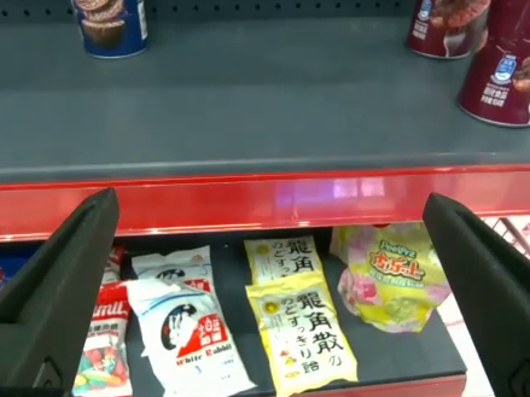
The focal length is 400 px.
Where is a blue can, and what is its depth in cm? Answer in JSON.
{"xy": [109, 16], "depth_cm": 32.6}
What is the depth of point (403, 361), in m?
0.523
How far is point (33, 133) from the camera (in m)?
0.266
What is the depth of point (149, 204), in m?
0.243
